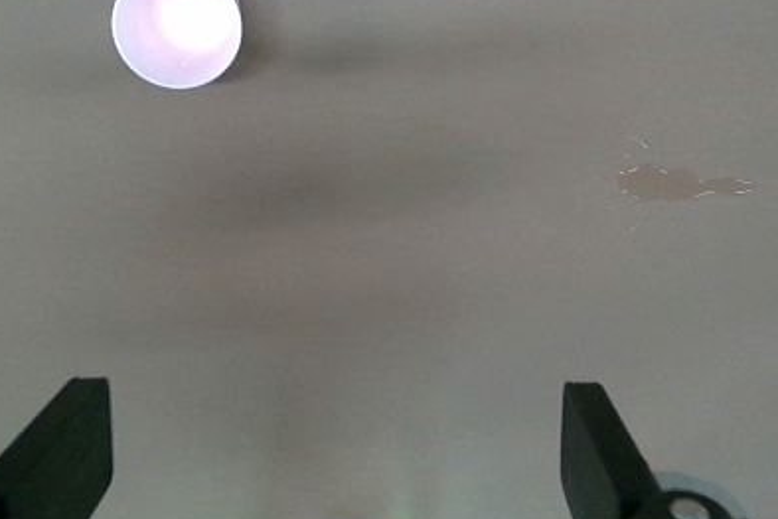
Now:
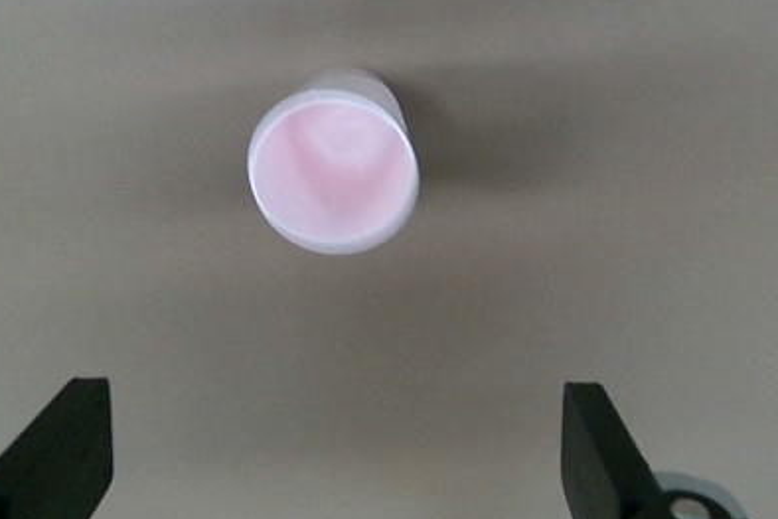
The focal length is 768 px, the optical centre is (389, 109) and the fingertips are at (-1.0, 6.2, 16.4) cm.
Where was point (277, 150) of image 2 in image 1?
[133, 4]
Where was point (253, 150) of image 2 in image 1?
[115, 4]
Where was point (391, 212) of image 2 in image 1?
[220, 53]
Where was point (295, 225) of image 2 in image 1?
[145, 65]
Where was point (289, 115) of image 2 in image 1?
out of view
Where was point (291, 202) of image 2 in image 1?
[143, 48]
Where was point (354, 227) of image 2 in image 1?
[192, 67]
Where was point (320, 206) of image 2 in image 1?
[168, 56]
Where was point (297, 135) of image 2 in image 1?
out of view
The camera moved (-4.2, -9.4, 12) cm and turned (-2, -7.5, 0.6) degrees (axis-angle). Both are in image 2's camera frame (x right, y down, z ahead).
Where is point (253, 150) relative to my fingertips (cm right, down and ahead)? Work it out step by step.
Same point in image 1: (115, 4)
Lens distortion: small
With the camera's turn undone = (115, 4) rotated by (2, 7.5, -0.6) degrees = (222, -17)
Parallax in y = -17 - 150 = -167 px
Pixels from centre = -17 - 109 = -126 px
Depth = (focal length * move down - pixels from centre * move ahead) / parallax = (768 * (-9.4) - (-126) * 12) / (-167) = (-7219.2 - (-1512)) / (-167) = -5707.2 / (-167) = 34.2 cm
Right of the camera = (x - centre x) * depth / focal length = (253 - 389) * 34.2 / 768 = -6.1 cm
Down from the camera = (y - centre y) * depth / focal length = (150 - 109) * 34.2 / 768 = 1.8 cm
From the fingertips = (right, down, depth) - fingertips = (-6.1, 1.8, 34.2) - (-1.0, 6.2, 16.4) = (-5.1, -4.4, 17.8) cm
Between the fingers? no
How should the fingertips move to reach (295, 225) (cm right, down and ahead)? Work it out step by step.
Same point in image 1: (145, 65)
Lens distortion: small
With the camera's turn undone = (145, 65) rotated by (2, 7.5, -0.6) degrees = (251, 42)
Parallax in y = 42 - 225 = -183 px
Pixels from centre = 42 - 109 = -67 px
Depth = (focal length * move down - pixels from centre * move ahead) / parallax = (768 * (-9.4) - (-67) * 12) / (-183) = (-7219.2 - (-804)) / (-183) = -6415.2 / (-183) = 35.1 cm
Right of the camera = (x - centre x) * depth / focal length = (295 - 389) * 35.1 / 768 = -4.3 cm
Down from the camera = (y - centre y) * depth / focal length = (225 - 109) * 35.1 / 768 = 5.3 cm
From the fingertips = (right, down, depth) - fingertips = (-4.3, 5.3, 35.1) - (-1.0, 6.2, 16.4) = (-3.3, -0.9, 18.7) cm
Between the fingers? no
